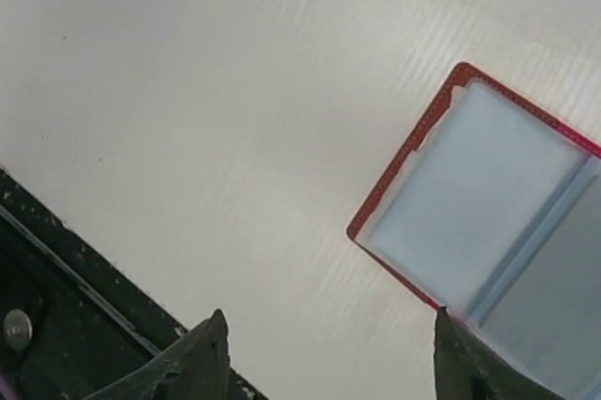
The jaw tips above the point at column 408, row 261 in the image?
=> no
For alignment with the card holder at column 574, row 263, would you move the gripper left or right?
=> right
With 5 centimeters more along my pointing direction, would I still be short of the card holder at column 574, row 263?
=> yes
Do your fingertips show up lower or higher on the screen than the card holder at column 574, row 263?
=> lower
